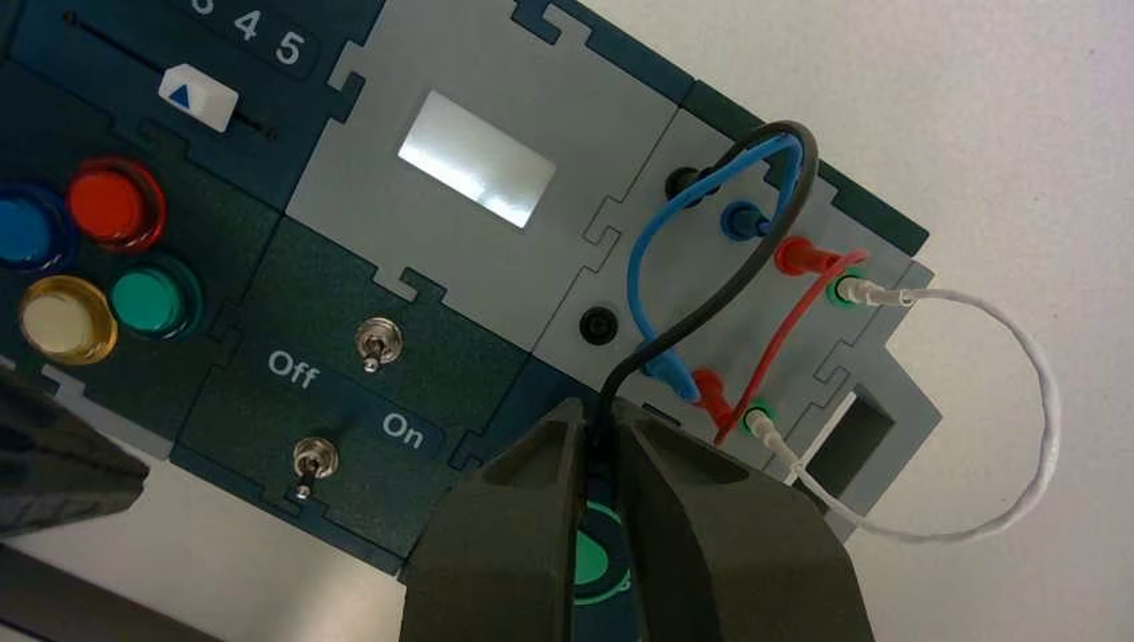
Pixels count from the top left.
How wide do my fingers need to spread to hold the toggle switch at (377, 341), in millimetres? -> 17
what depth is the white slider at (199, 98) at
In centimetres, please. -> 17.5
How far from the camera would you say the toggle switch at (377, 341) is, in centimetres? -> 20.3
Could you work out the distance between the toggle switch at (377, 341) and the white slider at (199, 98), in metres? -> 0.094
